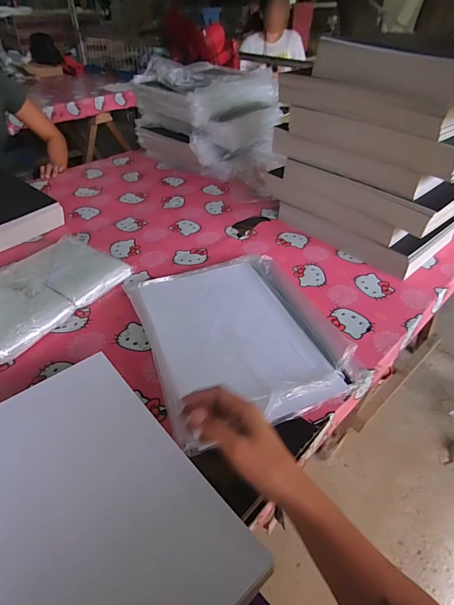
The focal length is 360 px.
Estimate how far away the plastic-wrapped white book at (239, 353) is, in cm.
67.2
